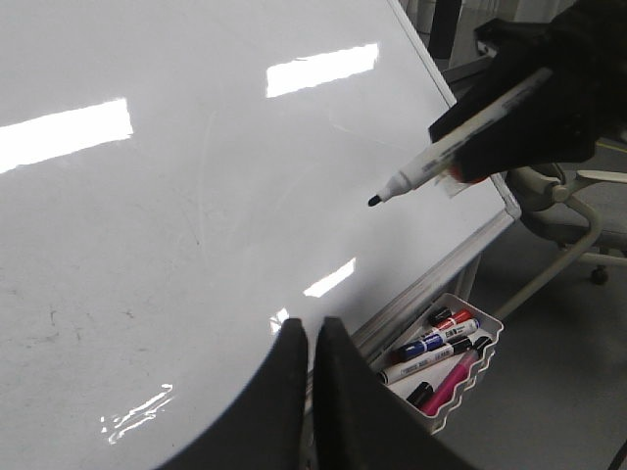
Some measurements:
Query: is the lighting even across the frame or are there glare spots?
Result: There are bright glare spots from overhead lights reflecting off the glossy white surface.
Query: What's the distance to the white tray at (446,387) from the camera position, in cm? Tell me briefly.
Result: 54.2cm.
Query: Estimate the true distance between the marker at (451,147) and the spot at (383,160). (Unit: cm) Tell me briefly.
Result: It's about 19.8cm.
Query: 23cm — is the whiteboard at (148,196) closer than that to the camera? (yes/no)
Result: No.
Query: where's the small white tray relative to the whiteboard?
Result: next to its lower edge
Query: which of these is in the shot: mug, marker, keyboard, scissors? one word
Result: Marker
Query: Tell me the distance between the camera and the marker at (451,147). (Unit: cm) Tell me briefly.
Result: Roughly 25.9cm from the viewpoint.
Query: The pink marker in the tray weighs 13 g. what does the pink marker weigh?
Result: The pink marker weighs 13 g.
